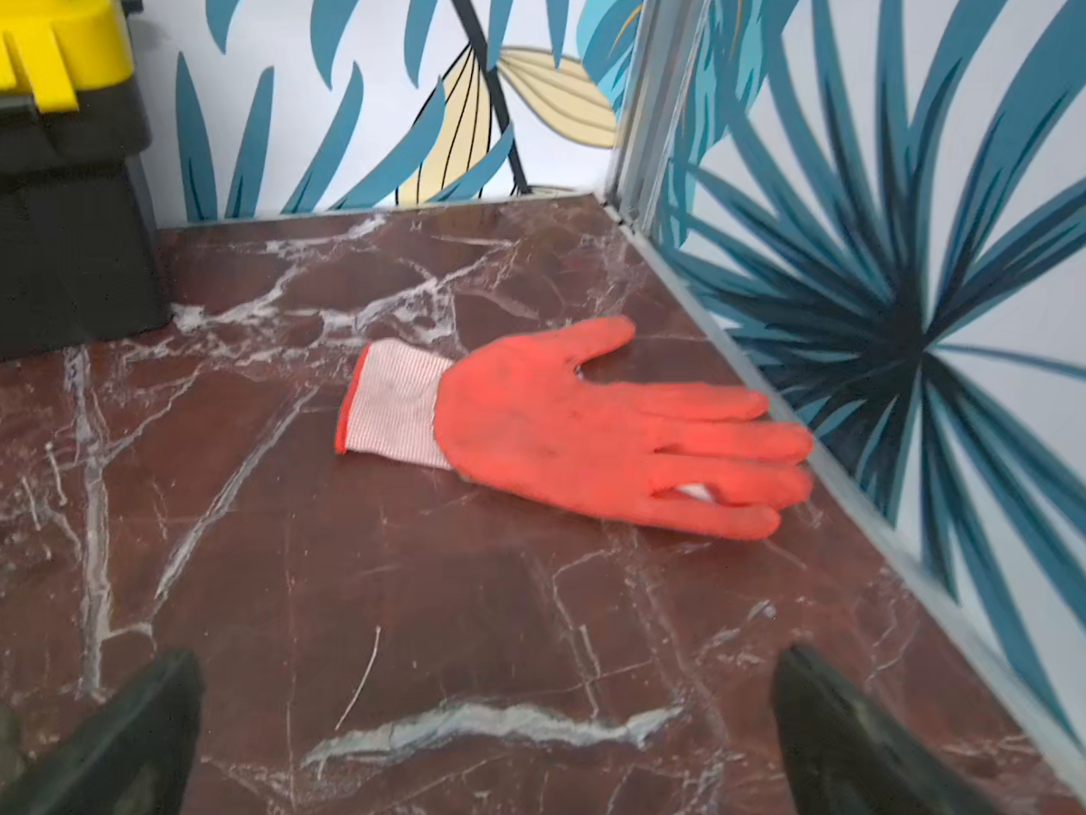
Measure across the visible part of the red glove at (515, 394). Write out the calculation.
Actual size: about 22.0 cm
Edge pixels: (362, 355), (799, 466)
Size in the image = sqrt((799 - 362)^2 + (466 - 355)^2) = 451 px
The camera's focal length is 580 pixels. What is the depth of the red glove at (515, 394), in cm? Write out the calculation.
Distance = focal length * actual size / size in the image = 580 * 22.0 / 451 = 28.3 cm
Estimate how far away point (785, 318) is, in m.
0.394
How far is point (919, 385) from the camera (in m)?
0.308
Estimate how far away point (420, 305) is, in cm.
36.6
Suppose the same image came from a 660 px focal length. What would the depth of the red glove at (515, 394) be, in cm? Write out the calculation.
Distance = focal length * actual size / size in the image = 660 * 22.0 / 451 = 32.2 cm
